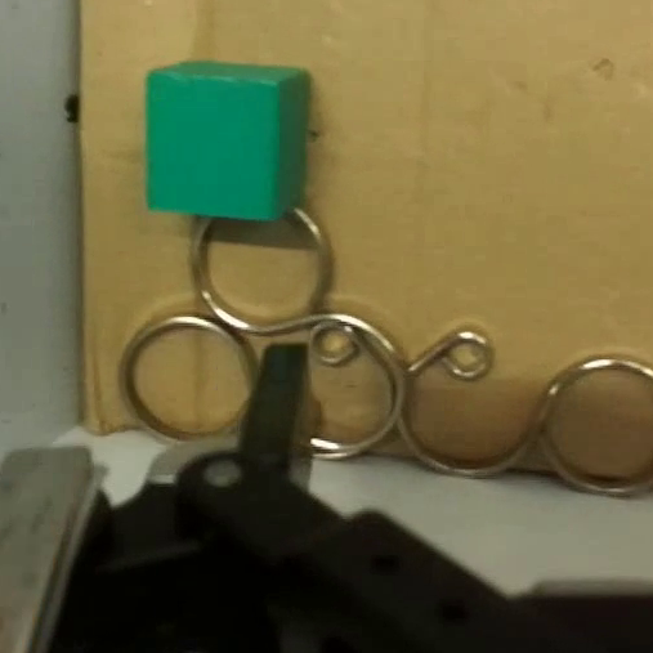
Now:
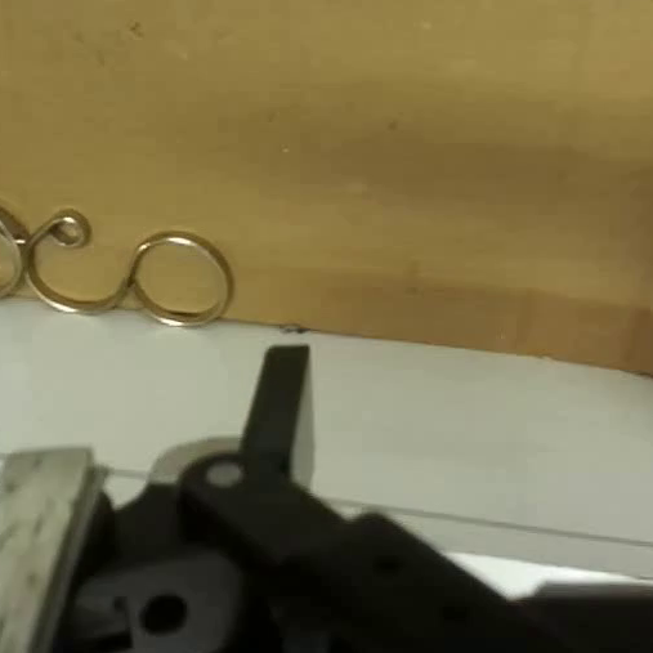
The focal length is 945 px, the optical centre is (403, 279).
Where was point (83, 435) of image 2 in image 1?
hidden
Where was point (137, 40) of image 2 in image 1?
[598, 84]
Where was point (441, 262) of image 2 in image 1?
out of view
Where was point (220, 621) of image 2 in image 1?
on the gripper
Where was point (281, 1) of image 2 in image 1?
out of view
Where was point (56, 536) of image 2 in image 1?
on the gripper
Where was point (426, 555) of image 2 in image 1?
on the gripper
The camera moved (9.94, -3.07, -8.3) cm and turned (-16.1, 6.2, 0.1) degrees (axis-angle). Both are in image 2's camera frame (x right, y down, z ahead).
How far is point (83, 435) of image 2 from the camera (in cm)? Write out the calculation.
In image 1: hidden, so can't triangulate
Depth ≈ 26.4 cm
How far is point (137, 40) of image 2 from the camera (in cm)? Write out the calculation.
In image 1: (598, 84)
Lens distortion: small
Corrected for the turn = (598, 84) rotated by (16.1, -6.2, -0.1) degrees = (507, -213)
Parallax in x = 507 - 137 = 370 px
Pixels from centre = 507 - 403 = 104 px
Depth = (focal length * move right - pixels from centre * move ahead) / parallax = (945 * 9.94 - 104 * (-8.3)) / 370 = (9393.3 - (-863.2)) / 370 = 10256.5 / 370 = 27.7 cm
